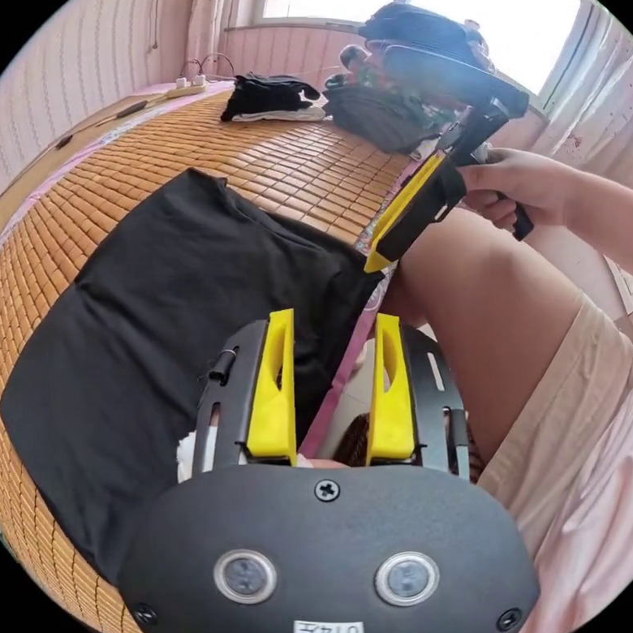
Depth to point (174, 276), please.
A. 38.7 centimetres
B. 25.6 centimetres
B.

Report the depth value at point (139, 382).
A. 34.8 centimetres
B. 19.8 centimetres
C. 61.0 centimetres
B.

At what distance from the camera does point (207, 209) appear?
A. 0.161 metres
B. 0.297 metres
B.

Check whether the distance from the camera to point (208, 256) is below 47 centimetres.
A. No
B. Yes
B.

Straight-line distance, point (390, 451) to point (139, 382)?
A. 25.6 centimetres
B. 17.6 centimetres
A.

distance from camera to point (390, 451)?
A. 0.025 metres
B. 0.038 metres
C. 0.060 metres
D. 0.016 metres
C.

